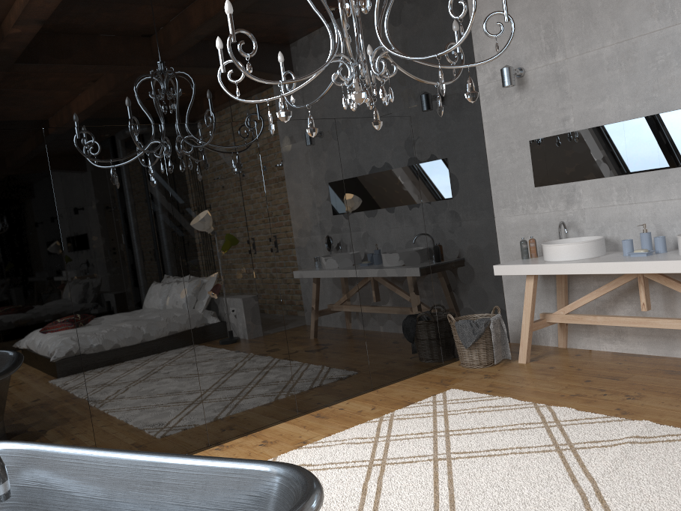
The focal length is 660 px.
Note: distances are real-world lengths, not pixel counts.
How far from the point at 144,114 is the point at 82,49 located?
48 centimetres

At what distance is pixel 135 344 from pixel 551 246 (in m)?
2.93

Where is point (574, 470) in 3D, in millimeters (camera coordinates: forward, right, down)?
(3059, 1074, 987)

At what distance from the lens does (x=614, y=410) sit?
3775 millimetres

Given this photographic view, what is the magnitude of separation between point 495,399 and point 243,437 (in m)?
1.62

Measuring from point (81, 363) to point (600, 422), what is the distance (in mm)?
2855

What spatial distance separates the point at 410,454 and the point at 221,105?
241cm

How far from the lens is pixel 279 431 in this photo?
4.24 meters

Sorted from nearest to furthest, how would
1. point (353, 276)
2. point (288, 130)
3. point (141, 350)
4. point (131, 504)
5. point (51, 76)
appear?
point (131, 504) < point (51, 76) < point (141, 350) < point (288, 130) < point (353, 276)

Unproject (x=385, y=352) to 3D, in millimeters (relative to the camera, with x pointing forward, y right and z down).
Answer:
(4967, 336, 726)

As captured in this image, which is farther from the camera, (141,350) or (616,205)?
(616,205)

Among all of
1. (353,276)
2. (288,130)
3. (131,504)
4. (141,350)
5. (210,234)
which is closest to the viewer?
(131,504)

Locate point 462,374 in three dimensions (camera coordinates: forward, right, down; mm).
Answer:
(5002, 918, 894)

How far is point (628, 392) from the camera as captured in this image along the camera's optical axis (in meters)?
4.05

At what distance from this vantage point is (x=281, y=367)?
174 inches

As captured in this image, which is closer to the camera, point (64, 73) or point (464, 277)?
point (64, 73)

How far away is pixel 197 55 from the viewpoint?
413cm

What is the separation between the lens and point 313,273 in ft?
15.1

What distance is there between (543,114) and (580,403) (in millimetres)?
2352

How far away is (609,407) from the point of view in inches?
152

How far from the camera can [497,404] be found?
163 inches

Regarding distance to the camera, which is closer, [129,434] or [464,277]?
[129,434]

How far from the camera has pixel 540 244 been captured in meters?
5.42
